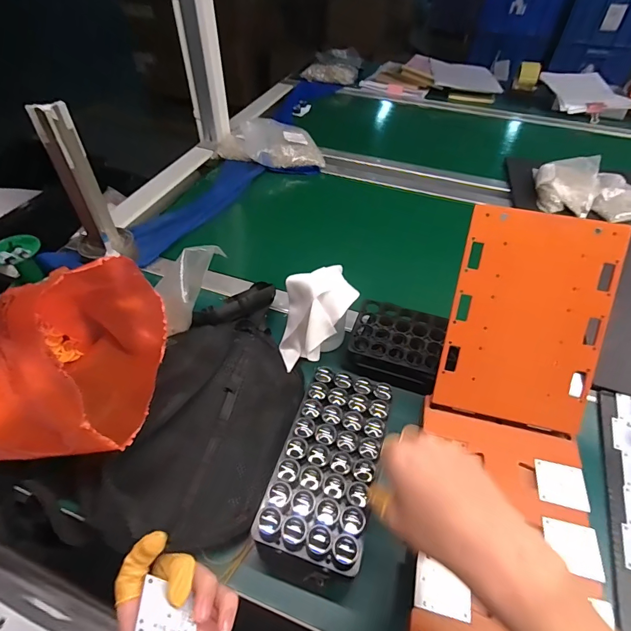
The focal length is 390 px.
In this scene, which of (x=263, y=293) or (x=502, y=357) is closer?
(x=502, y=357)

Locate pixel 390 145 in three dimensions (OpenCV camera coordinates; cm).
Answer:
(25.4, -57.7, 130.8)

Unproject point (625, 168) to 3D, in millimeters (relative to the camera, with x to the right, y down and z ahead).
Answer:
(928, -441, 1154)

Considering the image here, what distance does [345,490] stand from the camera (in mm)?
366

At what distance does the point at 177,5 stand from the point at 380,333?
822 millimetres

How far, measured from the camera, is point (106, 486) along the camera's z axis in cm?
38.9

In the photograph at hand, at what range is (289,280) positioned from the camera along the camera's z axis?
0.50 metres

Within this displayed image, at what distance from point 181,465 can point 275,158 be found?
0.70m

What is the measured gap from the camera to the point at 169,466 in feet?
1.39

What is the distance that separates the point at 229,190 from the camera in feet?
2.76

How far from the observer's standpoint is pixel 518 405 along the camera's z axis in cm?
44.0

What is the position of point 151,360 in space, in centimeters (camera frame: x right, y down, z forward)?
(-18.1, 4.9, 42.5)

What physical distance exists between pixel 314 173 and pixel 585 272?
25.30 inches

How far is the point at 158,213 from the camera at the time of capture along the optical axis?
775 mm

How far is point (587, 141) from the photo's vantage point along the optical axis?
1199 mm

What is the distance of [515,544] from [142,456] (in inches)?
14.21

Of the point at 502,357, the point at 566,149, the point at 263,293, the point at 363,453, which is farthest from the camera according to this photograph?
the point at 566,149

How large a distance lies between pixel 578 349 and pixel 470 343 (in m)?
0.11

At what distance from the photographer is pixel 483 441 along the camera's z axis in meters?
0.43

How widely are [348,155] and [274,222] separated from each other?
0.858ft

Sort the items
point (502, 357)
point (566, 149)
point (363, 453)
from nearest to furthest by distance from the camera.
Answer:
point (363, 453), point (502, 357), point (566, 149)

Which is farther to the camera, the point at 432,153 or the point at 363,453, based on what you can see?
the point at 432,153
